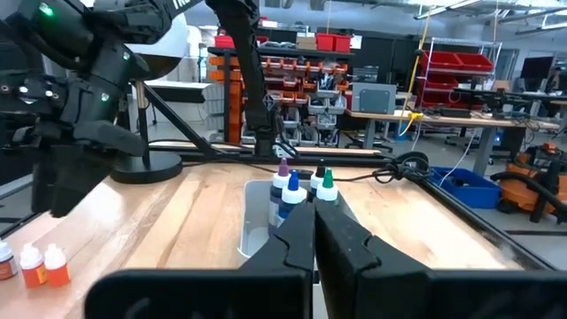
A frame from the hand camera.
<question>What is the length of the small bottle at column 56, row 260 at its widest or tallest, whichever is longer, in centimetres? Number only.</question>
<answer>4.7</answer>
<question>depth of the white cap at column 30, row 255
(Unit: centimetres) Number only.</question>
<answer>30.9</answer>
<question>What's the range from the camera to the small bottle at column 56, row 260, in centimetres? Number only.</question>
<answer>31.5</answer>
